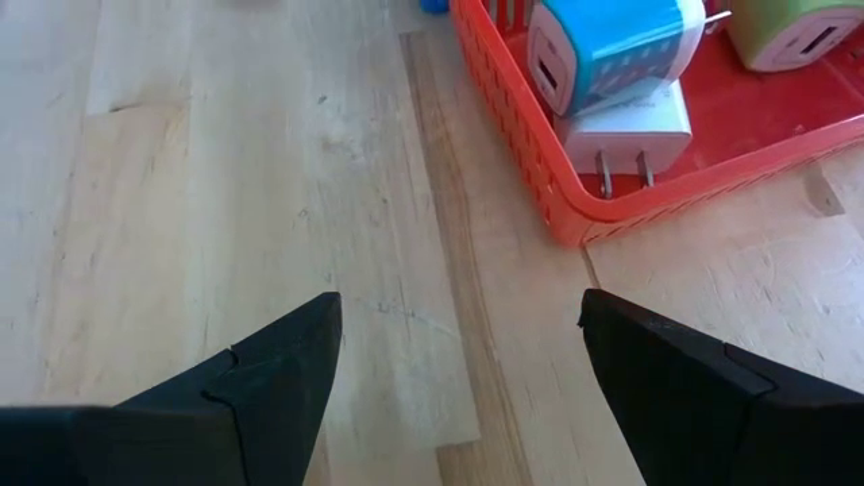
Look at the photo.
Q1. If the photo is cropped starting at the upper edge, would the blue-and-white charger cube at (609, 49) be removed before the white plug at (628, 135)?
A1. yes

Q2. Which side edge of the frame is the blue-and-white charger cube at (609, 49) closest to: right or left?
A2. right

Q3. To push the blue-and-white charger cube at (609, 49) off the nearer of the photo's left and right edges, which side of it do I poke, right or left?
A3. left

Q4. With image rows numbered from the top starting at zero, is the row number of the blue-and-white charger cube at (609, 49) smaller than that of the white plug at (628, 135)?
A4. yes

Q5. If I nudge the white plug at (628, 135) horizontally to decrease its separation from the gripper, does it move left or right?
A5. left

